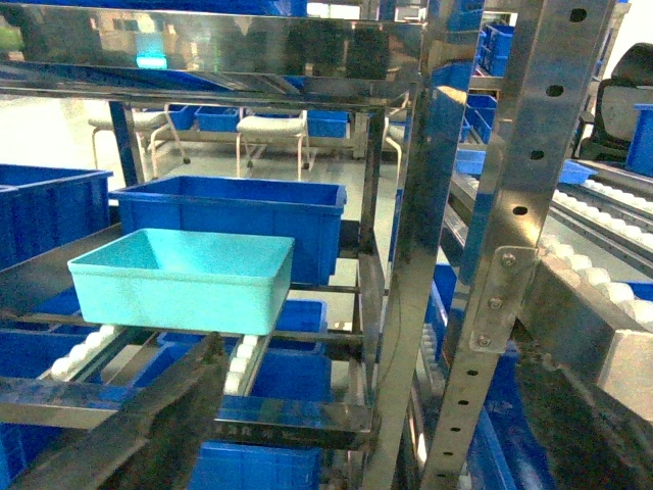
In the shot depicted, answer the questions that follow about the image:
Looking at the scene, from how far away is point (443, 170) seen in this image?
324 mm

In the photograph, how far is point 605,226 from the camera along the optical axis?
67.0 centimetres

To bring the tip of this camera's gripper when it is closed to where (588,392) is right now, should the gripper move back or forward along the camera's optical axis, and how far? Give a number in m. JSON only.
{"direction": "back", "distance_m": 0.022}

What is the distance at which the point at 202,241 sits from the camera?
2.717 ft

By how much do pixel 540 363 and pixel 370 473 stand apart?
47.8 centimetres

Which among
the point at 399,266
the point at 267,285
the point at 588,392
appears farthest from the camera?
the point at 267,285

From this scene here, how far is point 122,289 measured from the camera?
0.626 meters

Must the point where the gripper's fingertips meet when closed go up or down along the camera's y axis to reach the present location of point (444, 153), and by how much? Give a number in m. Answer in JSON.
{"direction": "up", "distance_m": 0.100}

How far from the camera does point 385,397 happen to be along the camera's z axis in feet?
1.457

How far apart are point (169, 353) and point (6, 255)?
0.405 metres

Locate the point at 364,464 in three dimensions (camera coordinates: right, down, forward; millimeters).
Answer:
(37, 259, 496)

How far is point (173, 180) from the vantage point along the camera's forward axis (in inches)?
43.72

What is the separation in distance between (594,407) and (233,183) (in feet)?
3.639

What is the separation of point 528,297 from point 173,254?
0.684 metres

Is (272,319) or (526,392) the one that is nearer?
(526,392)

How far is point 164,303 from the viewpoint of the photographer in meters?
0.631

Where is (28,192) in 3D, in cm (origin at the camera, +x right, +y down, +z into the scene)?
(-64.5, -12.7, 85.4)

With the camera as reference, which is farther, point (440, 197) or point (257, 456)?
point (257, 456)

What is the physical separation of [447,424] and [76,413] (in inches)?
17.50

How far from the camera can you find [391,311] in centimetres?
39.3

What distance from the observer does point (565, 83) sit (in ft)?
1.018

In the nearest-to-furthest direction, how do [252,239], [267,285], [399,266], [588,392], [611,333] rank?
1. [588,392]
2. [611,333]
3. [399,266]
4. [267,285]
5. [252,239]

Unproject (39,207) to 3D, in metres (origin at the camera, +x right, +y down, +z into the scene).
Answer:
(-0.653, -0.100, 0.898)

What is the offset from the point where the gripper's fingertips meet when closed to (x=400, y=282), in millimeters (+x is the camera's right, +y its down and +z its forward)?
(51, 4, 274)

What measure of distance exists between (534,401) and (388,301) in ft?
0.978

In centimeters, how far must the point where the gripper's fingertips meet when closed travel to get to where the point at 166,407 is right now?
4.9
